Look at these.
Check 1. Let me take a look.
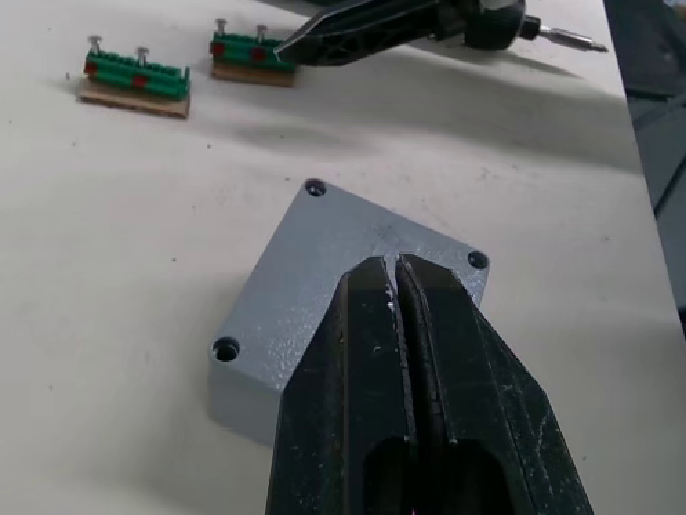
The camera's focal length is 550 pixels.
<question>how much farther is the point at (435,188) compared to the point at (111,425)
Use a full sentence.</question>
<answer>How much farther the point at (435,188) is than the point at (111,425) from the camera: 9.2 cm.</answer>
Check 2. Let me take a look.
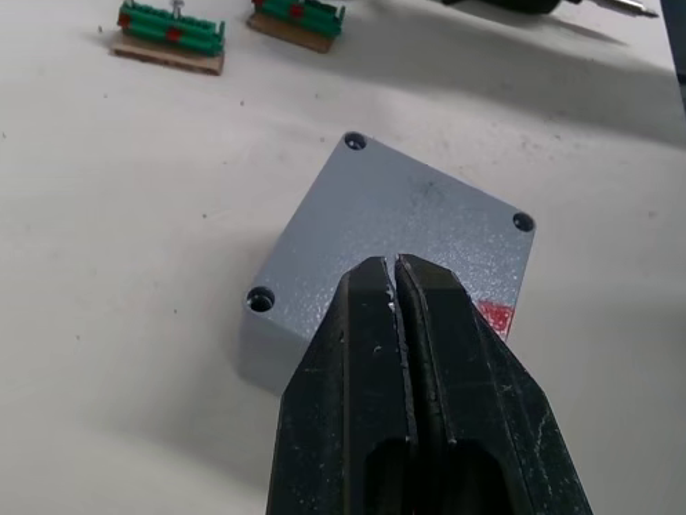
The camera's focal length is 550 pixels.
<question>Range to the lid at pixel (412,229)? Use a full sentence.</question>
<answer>In this image, the depth of the lid at pixel (412,229) is roughly 16.7 cm.</answer>
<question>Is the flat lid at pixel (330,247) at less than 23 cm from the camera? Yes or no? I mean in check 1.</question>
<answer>yes</answer>
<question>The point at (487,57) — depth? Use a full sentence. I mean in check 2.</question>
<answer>In camera coordinates, the point at (487,57) has a depth of 31.1 cm.</answer>
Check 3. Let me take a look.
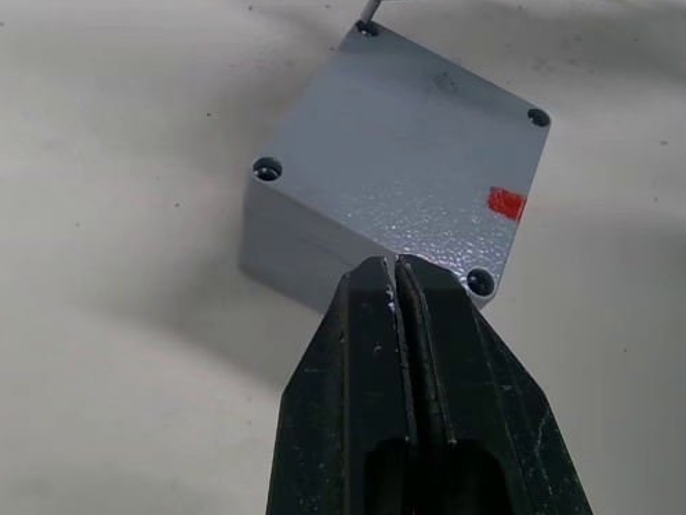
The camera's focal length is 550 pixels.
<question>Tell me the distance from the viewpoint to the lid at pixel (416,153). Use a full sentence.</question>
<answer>The lid at pixel (416,153) has a depth from the camera of 15.3 cm.</answer>
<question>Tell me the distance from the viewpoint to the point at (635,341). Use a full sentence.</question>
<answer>The point at (635,341) has a depth from the camera of 20.7 cm.</answer>
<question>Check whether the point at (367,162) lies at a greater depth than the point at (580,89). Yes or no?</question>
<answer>no</answer>
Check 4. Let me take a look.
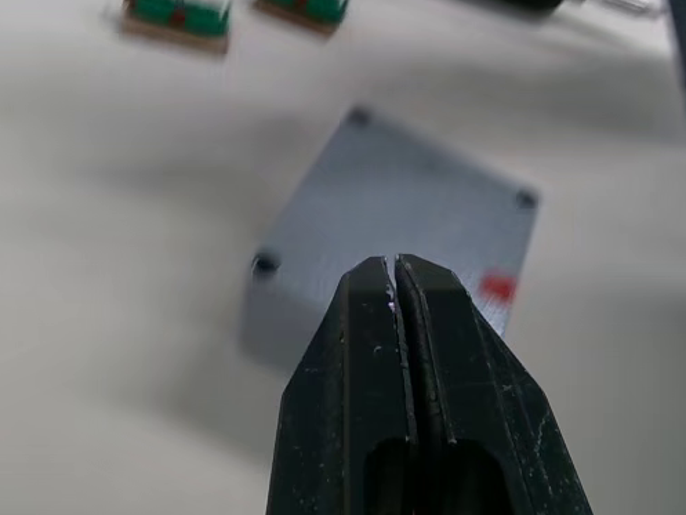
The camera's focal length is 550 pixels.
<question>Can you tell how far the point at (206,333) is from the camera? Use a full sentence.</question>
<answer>The distance between the lens and the point at (206,333) is 18.8 cm.</answer>
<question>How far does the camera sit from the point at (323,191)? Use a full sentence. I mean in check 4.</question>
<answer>The point at (323,191) has a depth from the camera of 16.3 cm.</answer>
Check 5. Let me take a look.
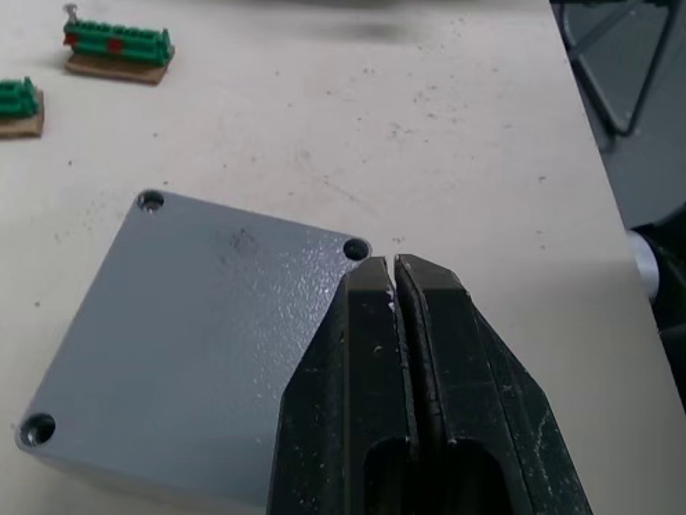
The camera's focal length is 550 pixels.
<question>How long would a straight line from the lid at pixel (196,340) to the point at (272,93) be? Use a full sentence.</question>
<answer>Measured point to point, the lid at pixel (196,340) and the point at (272,93) are 16.3 cm apart.</answer>
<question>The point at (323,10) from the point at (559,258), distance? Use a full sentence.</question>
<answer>The distance from the point at (323,10) to the point at (559,258) is 18.7 cm.</answer>
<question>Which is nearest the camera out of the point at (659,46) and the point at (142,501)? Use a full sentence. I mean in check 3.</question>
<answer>In the comparison between the point at (659,46) and the point at (142,501), the closer to the camera is the point at (142,501).</answer>
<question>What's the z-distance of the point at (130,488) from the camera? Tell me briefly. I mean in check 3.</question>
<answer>The point at (130,488) is at a depth of 15.1 cm.</answer>
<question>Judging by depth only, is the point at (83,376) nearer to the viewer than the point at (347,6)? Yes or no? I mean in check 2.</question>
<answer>yes</answer>
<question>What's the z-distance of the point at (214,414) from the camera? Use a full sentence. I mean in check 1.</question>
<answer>The estimated depth of the point at (214,414) from the camera is 18.6 cm.</answer>
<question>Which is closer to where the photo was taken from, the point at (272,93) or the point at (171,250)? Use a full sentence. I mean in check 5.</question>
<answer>Of the point at (272,93) and the point at (171,250), nearest the camera position is the point at (171,250).</answer>
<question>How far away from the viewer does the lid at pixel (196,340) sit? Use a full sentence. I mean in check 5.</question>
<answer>In camera coordinates, the lid at pixel (196,340) has a depth of 13.4 cm.</answer>
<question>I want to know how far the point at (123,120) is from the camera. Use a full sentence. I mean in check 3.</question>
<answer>The z-distance from the camera to the point at (123,120) is 20.2 cm.</answer>
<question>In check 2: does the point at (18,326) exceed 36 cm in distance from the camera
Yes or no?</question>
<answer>no</answer>
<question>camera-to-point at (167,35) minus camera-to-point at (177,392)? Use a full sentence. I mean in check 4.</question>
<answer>The depth gap between the point at (177,392) and the farther point at (167,35) is 7.2 cm.</answer>
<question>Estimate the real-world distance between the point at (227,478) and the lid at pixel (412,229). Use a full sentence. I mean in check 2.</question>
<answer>The lid at pixel (412,229) lies at a distance from the point at (227,478) of about 9.6 cm.</answer>
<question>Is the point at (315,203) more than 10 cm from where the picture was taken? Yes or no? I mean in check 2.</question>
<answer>yes</answer>
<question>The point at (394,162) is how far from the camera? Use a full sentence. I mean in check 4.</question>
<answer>Along the camera's viewing axis, the point at (394,162) is 17.4 cm out.</answer>
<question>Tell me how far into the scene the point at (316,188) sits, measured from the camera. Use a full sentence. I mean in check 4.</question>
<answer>Along the camera's viewing axis, the point at (316,188) is 16.3 cm out.</answer>
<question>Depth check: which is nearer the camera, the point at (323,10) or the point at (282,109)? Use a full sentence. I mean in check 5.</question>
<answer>From the camera's viewpoint, the closer of the point at (323,10) and the point at (282,109) is the point at (282,109).</answer>
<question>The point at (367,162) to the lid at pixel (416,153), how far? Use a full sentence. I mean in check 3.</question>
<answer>A straight line from the point at (367,162) to the lid at pixel (416,153) would be 1.5 cm long.</answer>
